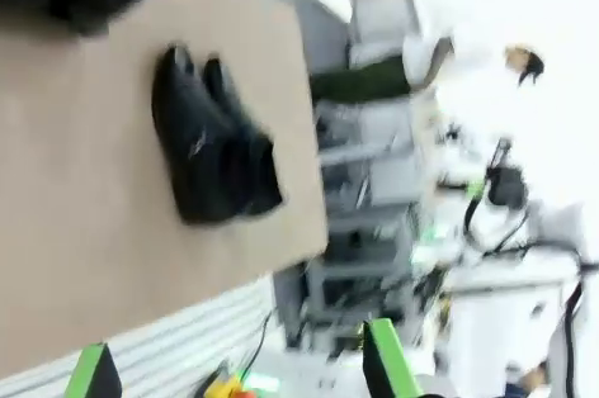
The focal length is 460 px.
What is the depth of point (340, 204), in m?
3.13
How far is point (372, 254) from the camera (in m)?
2.82
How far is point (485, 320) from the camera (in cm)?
273.3
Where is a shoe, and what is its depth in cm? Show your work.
Position in the image: (218, 79)
Edge pixels: (222, 63), (270, 210)
Size in pixels = √((270 − 222)² + (210 − 63)²) = 155 px
Real size ≈ 25.5 cm
Distance from the camera = focal length × real size / size in pixels = 460 × 25.5 / 155 = 75.7 cm
